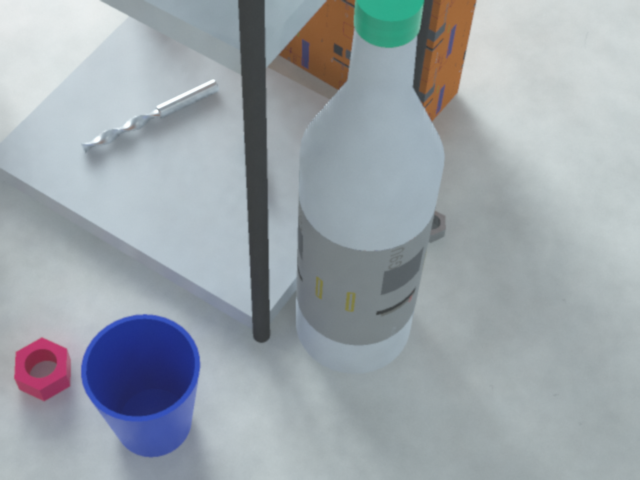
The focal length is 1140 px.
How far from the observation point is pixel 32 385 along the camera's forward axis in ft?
2.309

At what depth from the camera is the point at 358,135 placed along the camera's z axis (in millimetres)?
553

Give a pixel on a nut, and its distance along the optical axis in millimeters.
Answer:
(37, 356), 724 millimeters

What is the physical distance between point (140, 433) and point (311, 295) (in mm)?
127

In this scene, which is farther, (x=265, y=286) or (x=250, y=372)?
(x=250, y=372)

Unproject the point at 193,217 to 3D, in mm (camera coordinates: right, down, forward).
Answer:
(-86, -15, 774)

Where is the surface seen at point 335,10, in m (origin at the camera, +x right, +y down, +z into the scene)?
(0.011, -0.160, 0.792)

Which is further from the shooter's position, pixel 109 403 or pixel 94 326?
pixel 94 326

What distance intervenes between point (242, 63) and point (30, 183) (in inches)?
12.51

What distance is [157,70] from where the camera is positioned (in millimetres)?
842

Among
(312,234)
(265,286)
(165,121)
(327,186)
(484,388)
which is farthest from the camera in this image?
(165,121)

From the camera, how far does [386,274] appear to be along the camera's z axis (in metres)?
0.631

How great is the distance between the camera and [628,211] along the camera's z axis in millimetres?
808

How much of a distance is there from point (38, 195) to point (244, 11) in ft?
1.150

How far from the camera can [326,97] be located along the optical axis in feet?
2.806

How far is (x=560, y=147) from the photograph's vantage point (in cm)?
83.7

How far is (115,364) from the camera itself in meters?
0.682

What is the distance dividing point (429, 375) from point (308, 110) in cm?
21.8
